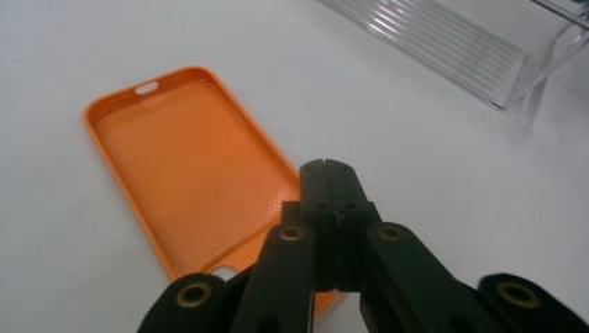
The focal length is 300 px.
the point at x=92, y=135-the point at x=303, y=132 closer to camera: the point at x=92, y=135
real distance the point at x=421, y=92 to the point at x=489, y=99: 6 centimetres
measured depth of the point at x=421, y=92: 22 centimetres
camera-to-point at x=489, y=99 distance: 23 centimetres
